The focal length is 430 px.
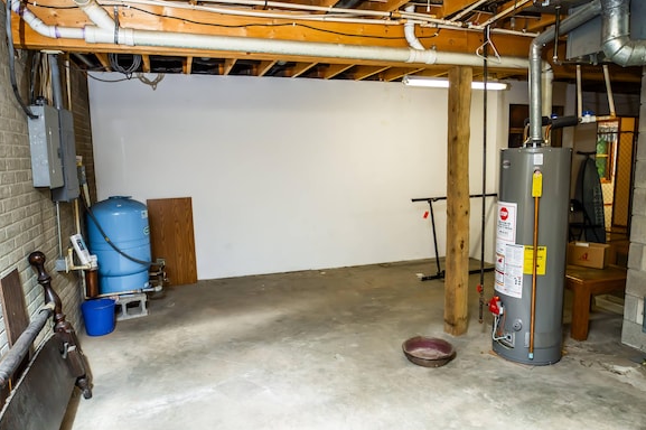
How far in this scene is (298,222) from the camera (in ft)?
18.2

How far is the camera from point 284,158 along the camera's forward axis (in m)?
5.42

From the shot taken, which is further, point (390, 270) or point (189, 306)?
point (390, 270)

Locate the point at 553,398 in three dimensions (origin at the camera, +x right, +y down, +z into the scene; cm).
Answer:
(141, 112, 262)

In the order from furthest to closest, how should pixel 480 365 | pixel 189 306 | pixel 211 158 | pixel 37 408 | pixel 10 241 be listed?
pixel 211 158
pixel 189 306
pixel 480 365
pixel 10 241
pixel 37 408

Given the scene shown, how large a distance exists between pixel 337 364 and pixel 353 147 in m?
3.29

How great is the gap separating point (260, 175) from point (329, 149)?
3.22 ft

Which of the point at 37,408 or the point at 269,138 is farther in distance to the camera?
the point at 269,138

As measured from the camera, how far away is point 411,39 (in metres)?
3.05

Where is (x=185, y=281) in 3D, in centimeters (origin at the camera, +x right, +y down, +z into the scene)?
(-167, 81, 515)

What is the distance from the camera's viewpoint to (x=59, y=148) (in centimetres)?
306

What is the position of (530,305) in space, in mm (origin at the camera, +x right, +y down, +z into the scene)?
(1422, 618, 2947)

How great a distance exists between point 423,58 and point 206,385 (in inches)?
107

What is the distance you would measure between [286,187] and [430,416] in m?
3.53

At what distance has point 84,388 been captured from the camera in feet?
8.66

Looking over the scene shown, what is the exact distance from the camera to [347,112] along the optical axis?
18.4 feet

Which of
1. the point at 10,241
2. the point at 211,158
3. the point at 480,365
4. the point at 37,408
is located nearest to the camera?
the point at 37,408

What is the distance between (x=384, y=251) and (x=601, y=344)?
2.99 meters

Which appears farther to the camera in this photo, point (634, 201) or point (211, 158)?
point (211, 158)

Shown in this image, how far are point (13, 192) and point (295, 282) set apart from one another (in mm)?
3165

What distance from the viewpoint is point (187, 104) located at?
4994 millimetres

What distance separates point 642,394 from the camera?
2651 mm

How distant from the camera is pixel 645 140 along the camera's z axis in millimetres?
3165
